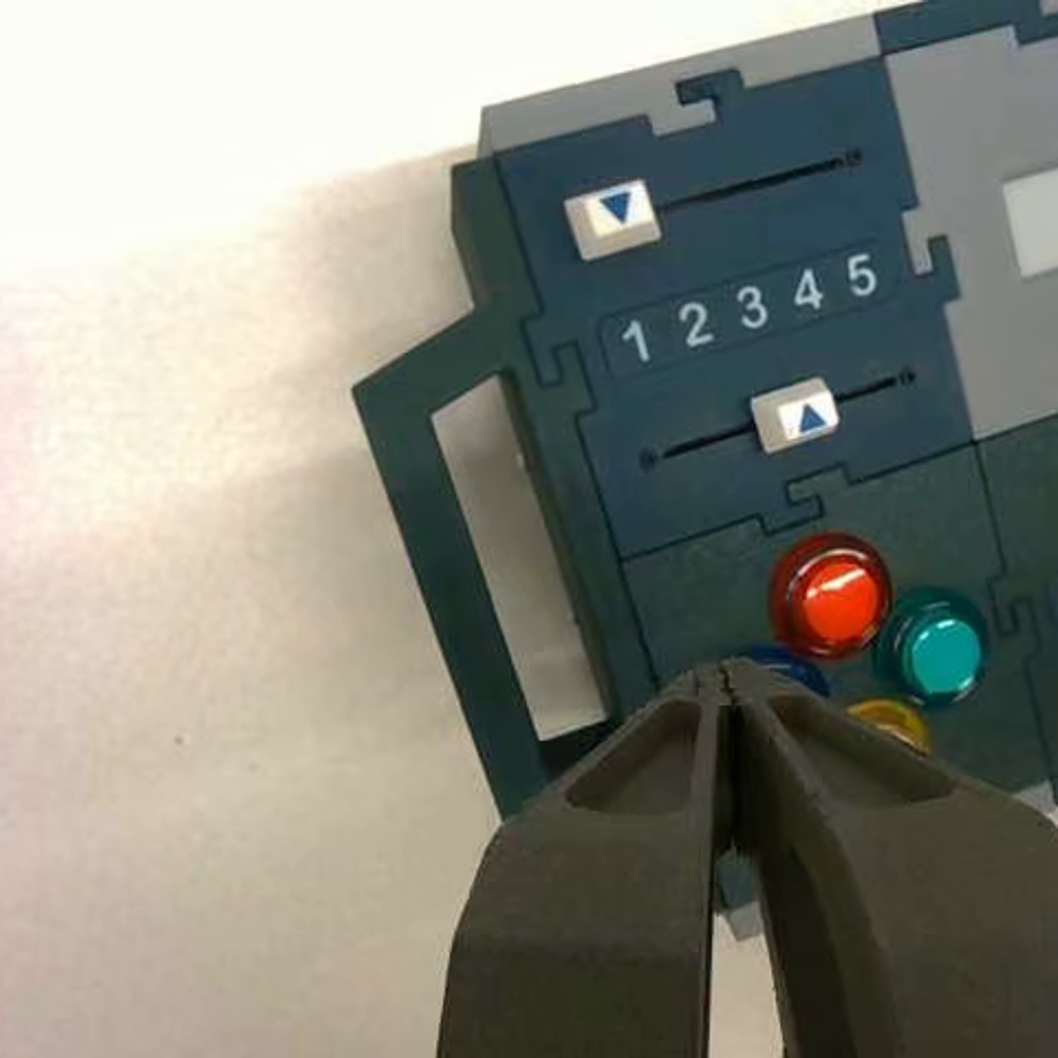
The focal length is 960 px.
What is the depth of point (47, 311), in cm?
27.2
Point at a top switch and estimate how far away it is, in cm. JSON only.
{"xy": [607, 214], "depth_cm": 20.9}
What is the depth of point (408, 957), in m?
0.320
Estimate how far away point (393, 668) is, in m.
0.307
